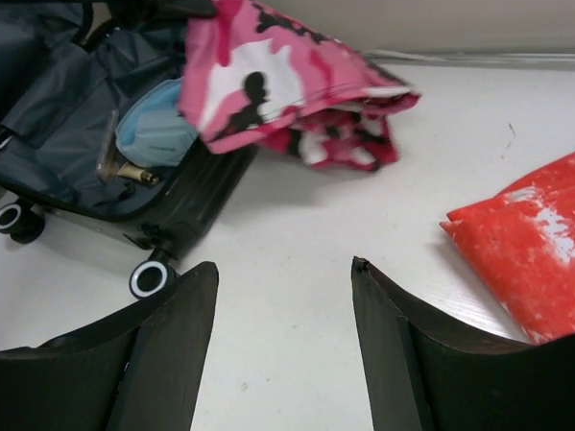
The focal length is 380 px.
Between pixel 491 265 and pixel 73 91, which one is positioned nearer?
pixel 491 265

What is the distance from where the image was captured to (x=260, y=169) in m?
0.578

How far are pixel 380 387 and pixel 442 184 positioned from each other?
16.53 inches

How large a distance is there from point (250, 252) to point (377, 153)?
217 millimetres

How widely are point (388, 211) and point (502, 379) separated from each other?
1.454 ft

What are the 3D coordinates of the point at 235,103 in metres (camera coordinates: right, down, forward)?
(-0.054, -0.117, 0.396)

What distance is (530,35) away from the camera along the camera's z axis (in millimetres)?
553

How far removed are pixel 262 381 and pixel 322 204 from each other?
23.1 centimetres

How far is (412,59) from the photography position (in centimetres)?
62.4

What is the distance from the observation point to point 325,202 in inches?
20.09

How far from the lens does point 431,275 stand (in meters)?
0.416

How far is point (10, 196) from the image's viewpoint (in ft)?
2.372

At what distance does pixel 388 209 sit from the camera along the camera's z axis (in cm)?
47.7

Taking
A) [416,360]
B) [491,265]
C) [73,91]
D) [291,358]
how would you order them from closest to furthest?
[416,360]
[491,265]
[291,358]
[73,91]

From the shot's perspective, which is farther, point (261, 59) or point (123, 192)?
point (123, 192)

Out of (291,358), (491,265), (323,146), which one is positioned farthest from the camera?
(323,146)

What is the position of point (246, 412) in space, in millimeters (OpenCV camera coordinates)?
(-43, 206, 394)

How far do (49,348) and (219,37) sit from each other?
413 millimetres

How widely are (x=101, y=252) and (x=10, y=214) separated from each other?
0.183m

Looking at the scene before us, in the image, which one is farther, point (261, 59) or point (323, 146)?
point (323, 146)

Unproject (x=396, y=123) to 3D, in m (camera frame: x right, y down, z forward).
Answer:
(0.160, -0.135, 0.552)

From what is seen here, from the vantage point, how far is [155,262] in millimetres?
472

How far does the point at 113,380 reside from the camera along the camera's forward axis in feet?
0.220
